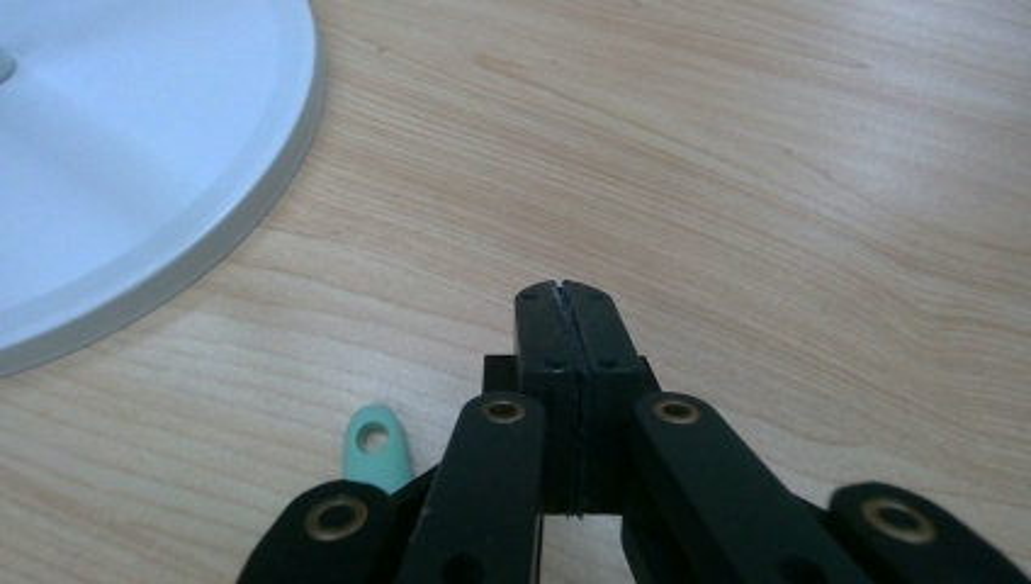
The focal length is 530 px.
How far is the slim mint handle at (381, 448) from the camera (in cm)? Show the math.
Real size ≈ 1.5 cm
Edges: (346, 448), (407, 448)
Apparent size = 407 - 346 = 61 px
Depth = focal length × real size / apparent size = 530 × 1.5 / 61 = 13.0 cm
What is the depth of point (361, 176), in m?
0.17
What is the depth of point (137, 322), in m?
0.15
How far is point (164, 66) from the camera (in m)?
0.17
